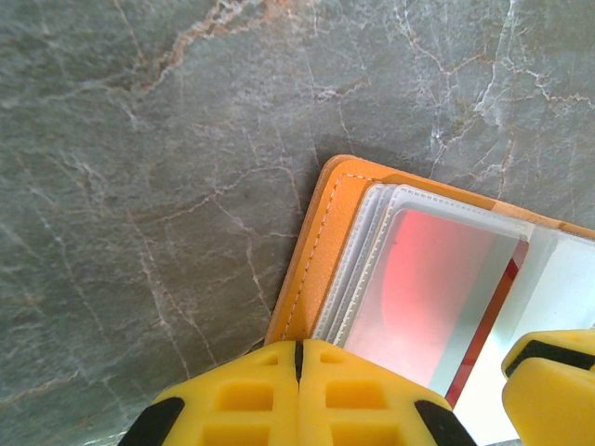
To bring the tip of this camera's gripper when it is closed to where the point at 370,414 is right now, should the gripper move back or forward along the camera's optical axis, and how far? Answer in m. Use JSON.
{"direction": "back", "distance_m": 0.035}

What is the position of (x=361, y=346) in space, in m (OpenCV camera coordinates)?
(0.019, 0.034, 0.101)

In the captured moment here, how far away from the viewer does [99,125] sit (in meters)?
0.060

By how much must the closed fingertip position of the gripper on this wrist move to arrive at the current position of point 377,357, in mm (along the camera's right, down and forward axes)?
(23, 4, 12)

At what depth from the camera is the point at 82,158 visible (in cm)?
6.1

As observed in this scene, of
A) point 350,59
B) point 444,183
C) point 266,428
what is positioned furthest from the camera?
point 444,183

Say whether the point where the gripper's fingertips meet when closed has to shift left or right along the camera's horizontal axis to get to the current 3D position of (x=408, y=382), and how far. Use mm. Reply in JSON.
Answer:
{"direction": "right", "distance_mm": 21}

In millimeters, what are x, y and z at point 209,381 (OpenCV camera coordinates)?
(-16, 30, 69)

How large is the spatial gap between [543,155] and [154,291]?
128mm

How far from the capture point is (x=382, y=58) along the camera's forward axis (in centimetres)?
8.1

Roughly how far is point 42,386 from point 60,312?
0.63 inches

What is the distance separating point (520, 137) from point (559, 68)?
2.4 centimetres

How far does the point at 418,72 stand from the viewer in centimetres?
8.7

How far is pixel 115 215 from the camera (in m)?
0.066

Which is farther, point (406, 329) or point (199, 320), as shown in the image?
point (406, 329)

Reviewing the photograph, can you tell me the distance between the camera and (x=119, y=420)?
0.261ft

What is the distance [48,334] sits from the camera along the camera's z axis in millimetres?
67

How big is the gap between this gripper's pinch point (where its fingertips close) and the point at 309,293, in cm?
1.9

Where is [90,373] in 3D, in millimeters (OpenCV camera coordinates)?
(-41, 30, 73)

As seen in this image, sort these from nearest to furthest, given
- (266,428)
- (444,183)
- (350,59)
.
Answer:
(266,428)
(350,59)
(444,183)

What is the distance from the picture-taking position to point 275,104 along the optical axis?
0.073m

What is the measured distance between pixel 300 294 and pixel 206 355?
26mm

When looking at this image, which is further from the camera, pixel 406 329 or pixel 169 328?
pixel 406 329

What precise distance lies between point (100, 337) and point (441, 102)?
9.6 cm

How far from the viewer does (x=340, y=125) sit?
0.268 feet

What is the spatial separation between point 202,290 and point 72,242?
1.05 inches

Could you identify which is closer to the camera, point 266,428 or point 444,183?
point 266,428
